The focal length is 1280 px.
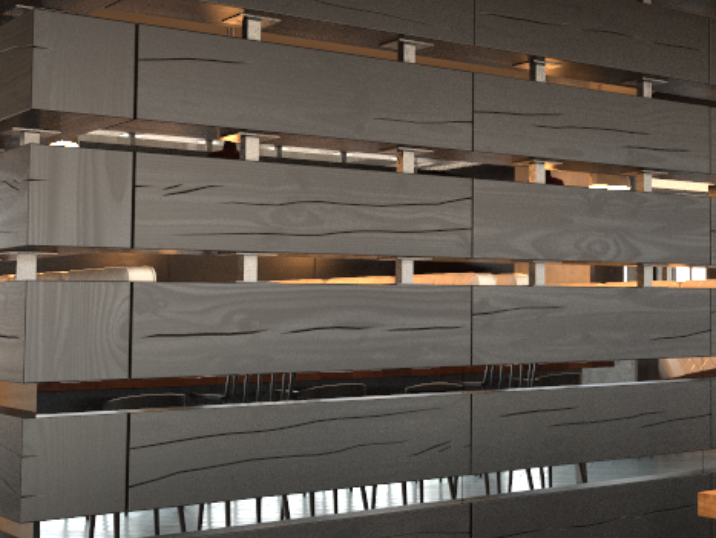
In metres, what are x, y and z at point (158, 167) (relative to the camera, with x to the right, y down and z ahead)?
(-0.58, -0.31, 4.05)

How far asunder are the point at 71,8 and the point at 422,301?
147 centimetres

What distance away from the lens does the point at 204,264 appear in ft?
34.0

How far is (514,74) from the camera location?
335 inches

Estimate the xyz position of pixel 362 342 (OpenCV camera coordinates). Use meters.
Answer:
(0.03, 0.25, 4.37)

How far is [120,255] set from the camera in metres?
10.1

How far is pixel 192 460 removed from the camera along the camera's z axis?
4.08 meters

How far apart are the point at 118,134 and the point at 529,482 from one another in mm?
6236

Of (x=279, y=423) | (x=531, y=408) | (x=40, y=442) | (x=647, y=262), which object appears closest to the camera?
(x=40, y=442)

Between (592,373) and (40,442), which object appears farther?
(592,373)

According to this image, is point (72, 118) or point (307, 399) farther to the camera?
point (307, 399)

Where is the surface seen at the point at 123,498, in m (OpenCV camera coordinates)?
(-0.65, 0.67, 3.97)

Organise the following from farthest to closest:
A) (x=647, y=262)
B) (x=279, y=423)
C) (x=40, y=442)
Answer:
1. (x=647, y=262)
2. (x=279, y=423)
3. (x=40, y=442)

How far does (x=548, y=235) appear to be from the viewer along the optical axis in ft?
15.6

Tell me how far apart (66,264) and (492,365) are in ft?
18.9

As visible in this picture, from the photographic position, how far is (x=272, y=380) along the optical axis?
4.27 m

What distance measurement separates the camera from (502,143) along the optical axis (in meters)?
4.67

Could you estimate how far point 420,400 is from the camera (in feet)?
14.7

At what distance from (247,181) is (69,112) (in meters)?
0.57

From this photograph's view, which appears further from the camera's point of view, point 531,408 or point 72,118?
point 531,408

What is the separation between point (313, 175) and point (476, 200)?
0.65m

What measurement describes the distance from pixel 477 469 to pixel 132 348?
4.32 ft

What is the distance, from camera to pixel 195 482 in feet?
13.4
